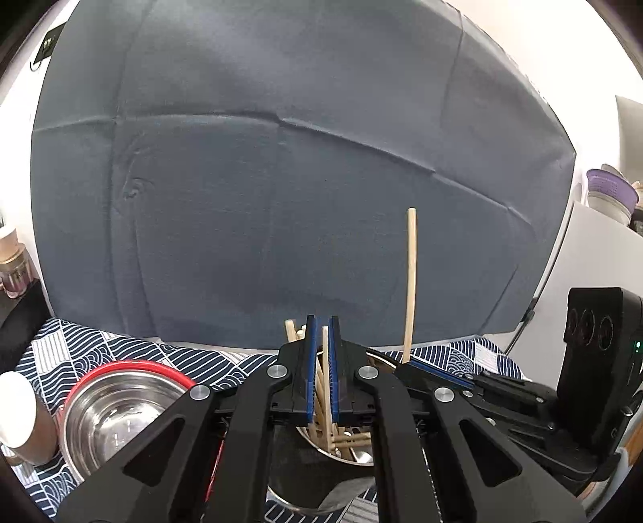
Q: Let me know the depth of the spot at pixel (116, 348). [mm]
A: 251 mm
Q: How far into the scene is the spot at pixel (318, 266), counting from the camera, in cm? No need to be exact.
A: 31 cm
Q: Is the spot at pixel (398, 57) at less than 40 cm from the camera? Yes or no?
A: yes
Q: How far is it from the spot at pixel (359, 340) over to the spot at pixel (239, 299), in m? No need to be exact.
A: 0.21 m
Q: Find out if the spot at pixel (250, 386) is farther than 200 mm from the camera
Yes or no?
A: no
